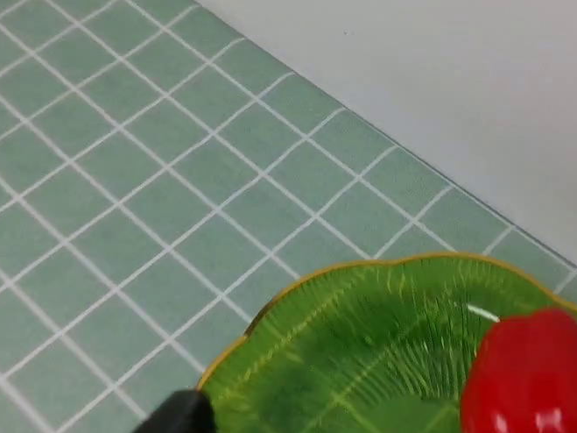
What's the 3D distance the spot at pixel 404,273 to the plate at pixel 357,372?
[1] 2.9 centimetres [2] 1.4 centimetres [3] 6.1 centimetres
3
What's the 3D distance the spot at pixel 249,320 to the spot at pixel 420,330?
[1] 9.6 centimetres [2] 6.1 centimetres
1
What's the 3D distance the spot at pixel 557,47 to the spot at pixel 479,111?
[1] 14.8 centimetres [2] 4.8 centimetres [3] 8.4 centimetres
3
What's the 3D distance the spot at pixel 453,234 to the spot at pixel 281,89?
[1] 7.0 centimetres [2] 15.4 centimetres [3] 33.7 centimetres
2
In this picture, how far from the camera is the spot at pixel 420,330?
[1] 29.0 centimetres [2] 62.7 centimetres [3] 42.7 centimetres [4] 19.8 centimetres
3
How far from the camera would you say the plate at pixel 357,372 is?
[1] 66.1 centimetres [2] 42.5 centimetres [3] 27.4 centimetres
2
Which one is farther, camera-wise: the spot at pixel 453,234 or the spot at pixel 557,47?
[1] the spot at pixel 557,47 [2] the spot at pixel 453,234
2
